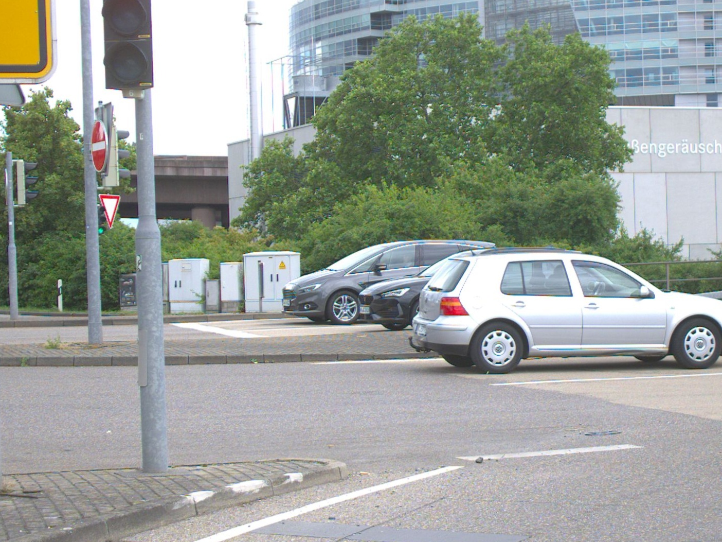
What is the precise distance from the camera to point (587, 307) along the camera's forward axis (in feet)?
68.7

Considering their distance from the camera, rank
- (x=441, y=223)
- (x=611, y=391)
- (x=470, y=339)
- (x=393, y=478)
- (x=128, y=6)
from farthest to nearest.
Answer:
(x=441, y=223) > (x=470, y=339) > (x=611, y=391) > (x=393, y=478) > (x=128, y=6)

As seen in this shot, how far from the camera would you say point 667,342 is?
21107 millimetres

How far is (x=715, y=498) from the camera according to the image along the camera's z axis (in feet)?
35.4

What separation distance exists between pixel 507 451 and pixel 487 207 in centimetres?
4128

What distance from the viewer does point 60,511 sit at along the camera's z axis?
9390 mm

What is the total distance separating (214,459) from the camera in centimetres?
1318

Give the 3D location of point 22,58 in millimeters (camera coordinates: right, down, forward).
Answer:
(-1958, -1221, 10216)

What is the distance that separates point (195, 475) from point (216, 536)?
1.93 metres

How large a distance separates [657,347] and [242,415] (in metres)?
6.85

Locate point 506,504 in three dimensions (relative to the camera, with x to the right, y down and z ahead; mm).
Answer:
(870, 1385, 10540)

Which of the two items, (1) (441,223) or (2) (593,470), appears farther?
(1) (441,223)

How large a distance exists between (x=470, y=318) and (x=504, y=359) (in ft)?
2.14

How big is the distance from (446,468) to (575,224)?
4145cm

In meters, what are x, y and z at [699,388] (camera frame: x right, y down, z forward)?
(3.66, 1.26, 19.03)

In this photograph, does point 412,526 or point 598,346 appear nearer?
point 412,526

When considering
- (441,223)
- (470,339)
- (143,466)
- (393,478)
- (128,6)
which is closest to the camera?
(128,6)

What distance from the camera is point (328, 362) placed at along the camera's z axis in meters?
23.6

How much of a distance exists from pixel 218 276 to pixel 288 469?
40366 mm

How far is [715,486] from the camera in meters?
11.3

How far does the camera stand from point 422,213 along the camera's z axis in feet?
169

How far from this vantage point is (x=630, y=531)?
9476 mm

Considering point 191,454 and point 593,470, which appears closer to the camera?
point 593,470
